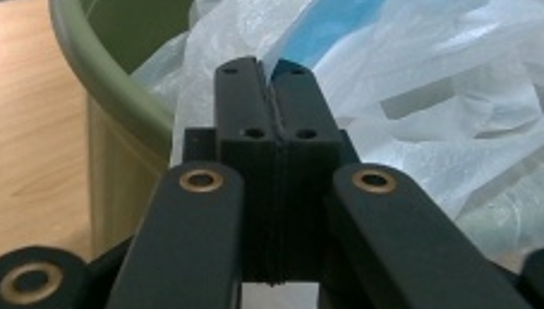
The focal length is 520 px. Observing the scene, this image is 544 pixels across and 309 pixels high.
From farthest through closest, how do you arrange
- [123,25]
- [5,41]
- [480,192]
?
[5,41]
[123,25]
[480,192]

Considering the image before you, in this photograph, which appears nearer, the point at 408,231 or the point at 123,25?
the point at 408,231

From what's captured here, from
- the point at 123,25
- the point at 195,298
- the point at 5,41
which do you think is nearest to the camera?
the point at 195,298

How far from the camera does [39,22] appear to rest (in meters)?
0.46

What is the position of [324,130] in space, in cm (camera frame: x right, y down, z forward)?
(0.9, -0.4, 8.8)

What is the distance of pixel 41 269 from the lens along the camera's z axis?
0.197 ft

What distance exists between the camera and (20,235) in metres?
0.31

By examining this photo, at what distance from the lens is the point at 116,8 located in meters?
0.23

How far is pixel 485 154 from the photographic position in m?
0.15

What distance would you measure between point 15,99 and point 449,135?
0.34 metres

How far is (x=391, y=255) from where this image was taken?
64mm

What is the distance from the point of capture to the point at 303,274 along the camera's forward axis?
94 mm

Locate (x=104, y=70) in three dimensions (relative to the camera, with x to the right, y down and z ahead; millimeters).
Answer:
(-48, -24, 145)

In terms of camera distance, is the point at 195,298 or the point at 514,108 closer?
the point at 195,298

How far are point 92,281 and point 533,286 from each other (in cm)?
5.1

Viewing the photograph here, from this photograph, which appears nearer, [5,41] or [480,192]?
[480,192]

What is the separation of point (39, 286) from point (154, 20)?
0.22m

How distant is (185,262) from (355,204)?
0.02 metres

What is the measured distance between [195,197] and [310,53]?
83 millimetres

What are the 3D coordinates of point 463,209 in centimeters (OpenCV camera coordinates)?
(5.0, 1.4, 14.4)

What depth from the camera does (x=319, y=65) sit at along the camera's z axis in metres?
0.15

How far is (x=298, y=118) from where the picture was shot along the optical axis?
92 mm

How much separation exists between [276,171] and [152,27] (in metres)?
0.20
